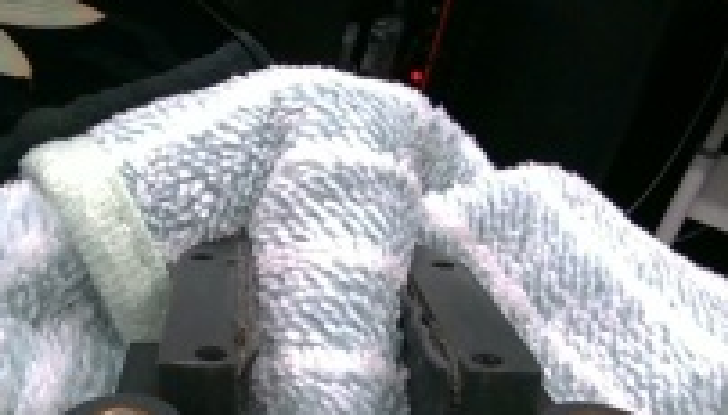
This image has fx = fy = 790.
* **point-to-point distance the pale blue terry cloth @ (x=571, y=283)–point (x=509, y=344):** 3 centimetres
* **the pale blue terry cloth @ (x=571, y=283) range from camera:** 11 centimetres
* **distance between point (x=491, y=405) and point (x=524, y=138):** 163 centimetres
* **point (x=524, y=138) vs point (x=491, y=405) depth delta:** 160 centimetres
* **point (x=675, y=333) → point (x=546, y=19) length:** 160 centimetres
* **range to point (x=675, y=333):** 10 centimetres
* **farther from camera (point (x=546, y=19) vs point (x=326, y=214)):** point (x=546, y=19)
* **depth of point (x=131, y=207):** 10 centimetres
